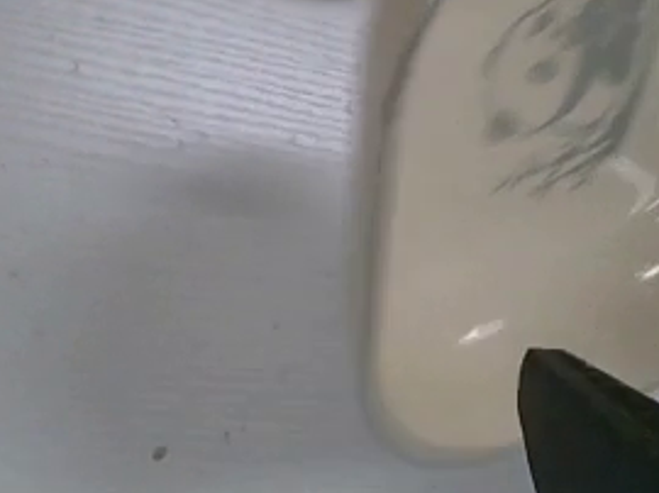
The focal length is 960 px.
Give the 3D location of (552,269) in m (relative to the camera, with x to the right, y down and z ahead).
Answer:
(0.055, 0.006, 0.241)

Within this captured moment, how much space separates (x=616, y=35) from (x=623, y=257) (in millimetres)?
59

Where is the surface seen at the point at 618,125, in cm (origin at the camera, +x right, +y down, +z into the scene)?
(7.0, -2.9, 23.8)

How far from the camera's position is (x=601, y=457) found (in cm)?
11.9

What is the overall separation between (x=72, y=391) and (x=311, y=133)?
0.411 feet

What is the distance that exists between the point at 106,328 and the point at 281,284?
0.065 m

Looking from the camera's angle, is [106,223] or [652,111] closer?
[652,111]

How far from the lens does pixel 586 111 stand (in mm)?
230

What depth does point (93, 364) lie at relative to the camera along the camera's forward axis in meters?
0.317

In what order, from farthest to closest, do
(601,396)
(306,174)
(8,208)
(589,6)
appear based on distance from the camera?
(306,174), (8,208), (589,6), (601,396)

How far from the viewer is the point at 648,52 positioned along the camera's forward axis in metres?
0.231

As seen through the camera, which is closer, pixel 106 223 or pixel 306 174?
pixel 106 223

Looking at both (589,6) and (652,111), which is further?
(652,111)

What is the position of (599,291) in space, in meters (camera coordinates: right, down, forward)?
(0.068, 0.012, 0.248)

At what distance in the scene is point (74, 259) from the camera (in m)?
0.316

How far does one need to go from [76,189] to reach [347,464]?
139 mm

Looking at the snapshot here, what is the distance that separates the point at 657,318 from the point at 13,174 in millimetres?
203

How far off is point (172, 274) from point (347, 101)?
0.304 ft

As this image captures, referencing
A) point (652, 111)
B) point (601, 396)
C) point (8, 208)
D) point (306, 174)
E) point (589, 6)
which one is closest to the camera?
point (601, 396)

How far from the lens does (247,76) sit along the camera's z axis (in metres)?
0.343

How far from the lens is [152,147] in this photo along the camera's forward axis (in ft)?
1.077

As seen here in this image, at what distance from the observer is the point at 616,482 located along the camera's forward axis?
113 mm

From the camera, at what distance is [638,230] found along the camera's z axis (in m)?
0.253
